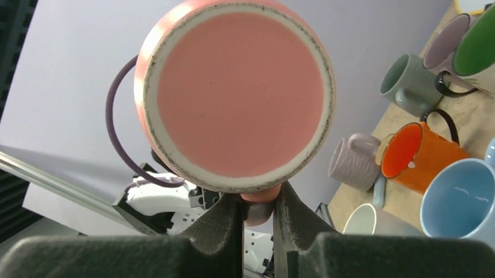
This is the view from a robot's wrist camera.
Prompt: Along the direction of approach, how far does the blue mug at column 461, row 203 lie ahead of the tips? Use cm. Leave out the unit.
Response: 7.5

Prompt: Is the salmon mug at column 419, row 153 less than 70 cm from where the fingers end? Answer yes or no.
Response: Yes

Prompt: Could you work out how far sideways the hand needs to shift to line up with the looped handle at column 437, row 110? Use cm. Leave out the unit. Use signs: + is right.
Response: 24.9

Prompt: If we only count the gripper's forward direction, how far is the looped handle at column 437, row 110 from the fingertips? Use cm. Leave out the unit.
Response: 22.9

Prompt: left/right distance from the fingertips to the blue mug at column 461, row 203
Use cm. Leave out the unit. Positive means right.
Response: 21.6

